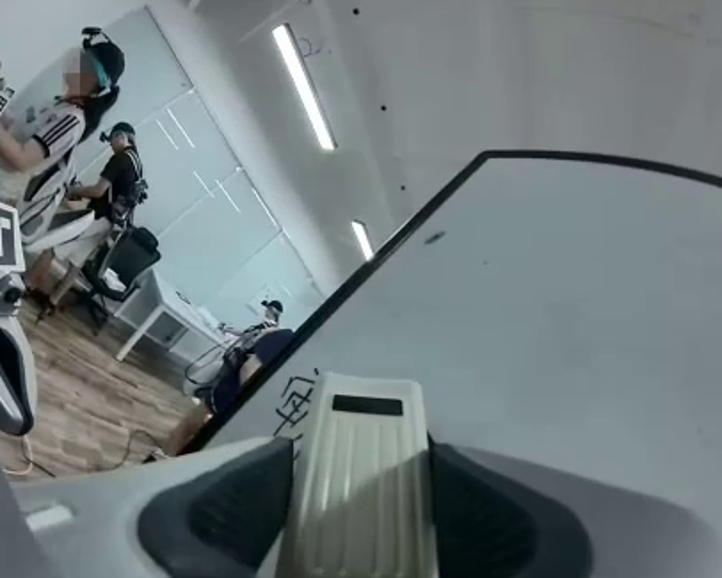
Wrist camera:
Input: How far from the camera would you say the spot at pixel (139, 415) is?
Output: 1.77 metres
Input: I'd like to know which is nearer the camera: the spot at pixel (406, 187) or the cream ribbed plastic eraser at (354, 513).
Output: the cream ribbed plastic eraser at (354, 513)
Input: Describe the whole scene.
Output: The tilted view shows a bright room with a wood-look floor, pale walls and long ceiling lights. A cream ribbed object is held between dark gripper fingers in front of a whiteboard with some dark writing on it. On the left, people in dark caps stand near a black chair and a white table.
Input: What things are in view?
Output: A whiteboard, a cream ribbed plastic object between dark gripper fingers, several people, a black chair, a white table and ceiling lights are in view.
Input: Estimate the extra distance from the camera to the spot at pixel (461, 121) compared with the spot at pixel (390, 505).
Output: 2.41 metres
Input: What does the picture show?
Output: A gripper holds a cream ribbed object up near a whiteboard, with people working in the room behind.
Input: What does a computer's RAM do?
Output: Temporarily stores data in use
